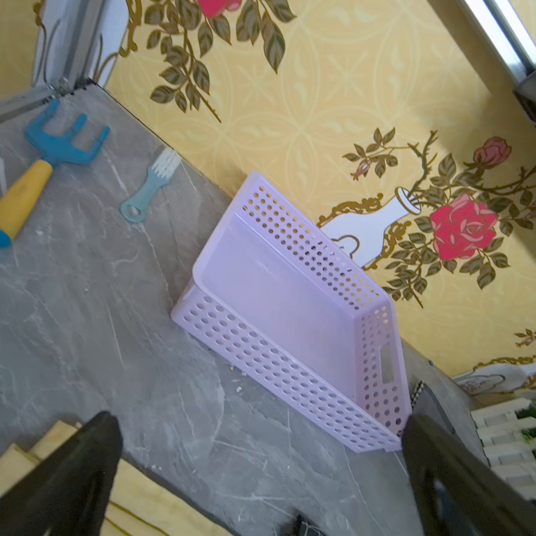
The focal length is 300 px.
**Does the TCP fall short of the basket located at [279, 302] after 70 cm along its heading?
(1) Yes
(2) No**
2

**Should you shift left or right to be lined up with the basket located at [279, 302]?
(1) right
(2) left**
1

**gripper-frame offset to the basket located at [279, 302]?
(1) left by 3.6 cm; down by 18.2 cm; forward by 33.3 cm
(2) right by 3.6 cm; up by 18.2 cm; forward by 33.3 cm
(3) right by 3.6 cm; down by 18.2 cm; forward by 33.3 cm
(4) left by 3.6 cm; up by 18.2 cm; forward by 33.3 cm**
3

